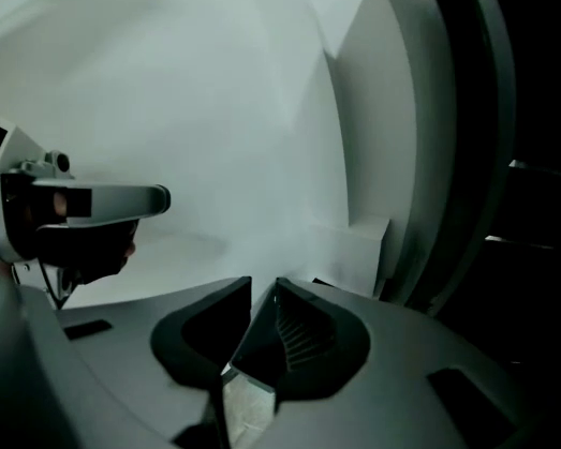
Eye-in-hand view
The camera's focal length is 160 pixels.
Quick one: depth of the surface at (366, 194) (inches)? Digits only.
18
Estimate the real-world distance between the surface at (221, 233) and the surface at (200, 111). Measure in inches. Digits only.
10
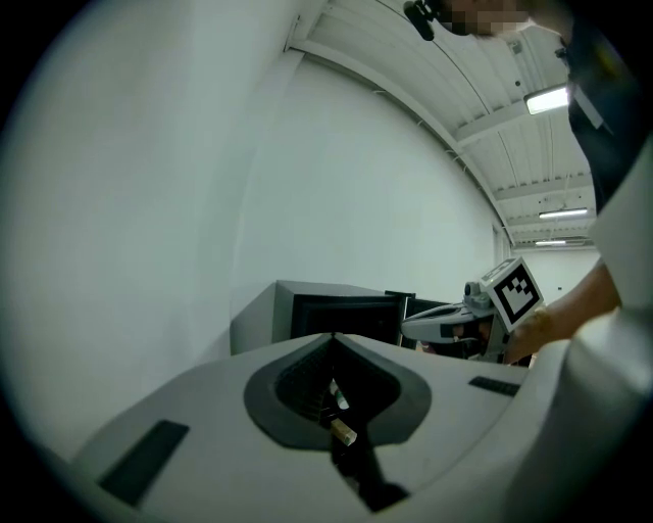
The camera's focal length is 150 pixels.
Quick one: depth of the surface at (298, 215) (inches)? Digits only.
27
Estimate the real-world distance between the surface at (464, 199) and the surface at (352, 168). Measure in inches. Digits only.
74
